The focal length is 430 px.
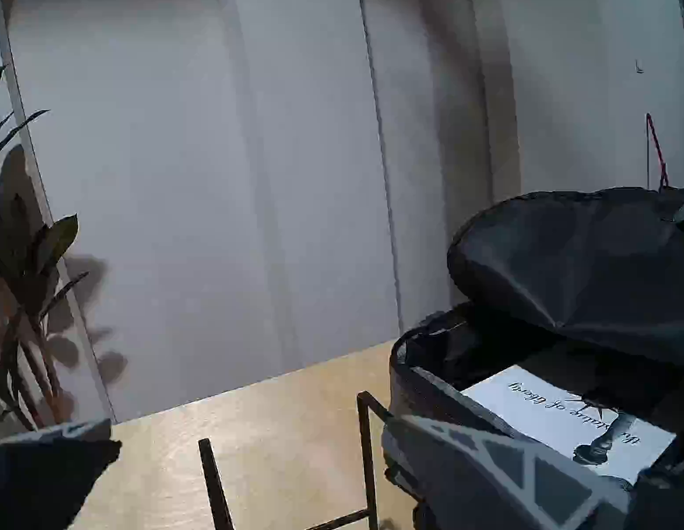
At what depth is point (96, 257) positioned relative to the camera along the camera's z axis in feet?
4.879

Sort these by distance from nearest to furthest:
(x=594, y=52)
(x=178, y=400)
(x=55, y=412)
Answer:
(x=55, y=412) → (x=178, y=400) → (x=594, y=52)

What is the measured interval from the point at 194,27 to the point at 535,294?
5.357ft

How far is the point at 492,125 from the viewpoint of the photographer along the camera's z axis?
2244 mm

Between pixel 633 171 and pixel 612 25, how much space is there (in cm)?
97.9

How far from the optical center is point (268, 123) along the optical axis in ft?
5.108

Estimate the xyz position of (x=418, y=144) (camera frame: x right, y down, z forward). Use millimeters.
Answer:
(367, -567, 2102)

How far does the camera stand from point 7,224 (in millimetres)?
1139

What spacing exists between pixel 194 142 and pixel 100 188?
0.397 metres

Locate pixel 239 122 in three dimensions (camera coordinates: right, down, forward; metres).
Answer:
(-0.392, -0.570, 1.676)

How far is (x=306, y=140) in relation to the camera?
163.5cm

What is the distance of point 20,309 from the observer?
103.4 cm

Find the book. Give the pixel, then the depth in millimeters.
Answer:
(561, 417), 375 millimeters

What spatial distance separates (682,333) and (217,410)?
1.585 feet

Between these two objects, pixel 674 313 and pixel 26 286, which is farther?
pixel 26 286

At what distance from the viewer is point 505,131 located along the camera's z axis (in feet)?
7.166

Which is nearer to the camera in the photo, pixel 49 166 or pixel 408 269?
pixel 49 166

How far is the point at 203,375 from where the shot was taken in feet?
5.762
